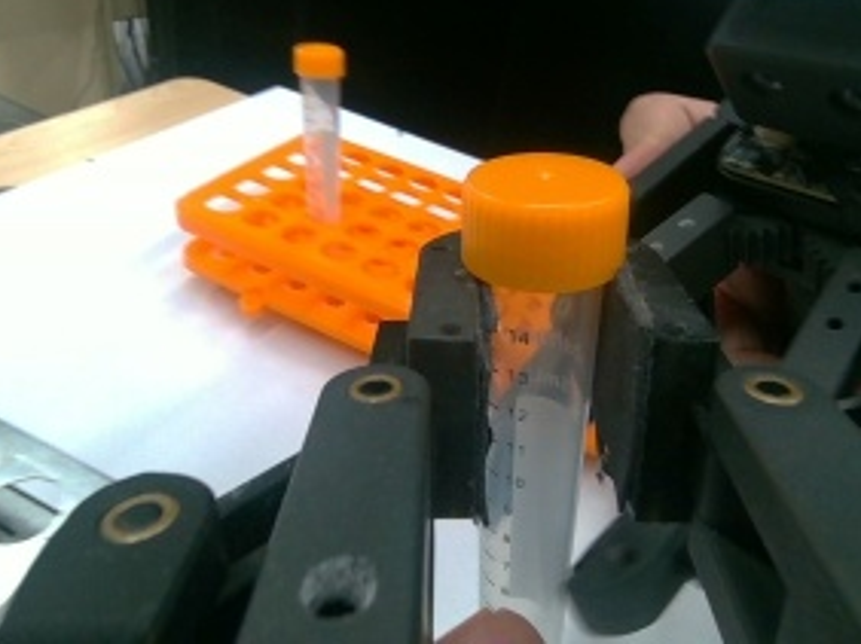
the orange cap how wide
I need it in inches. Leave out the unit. 0.8
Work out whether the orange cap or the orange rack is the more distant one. orange rack
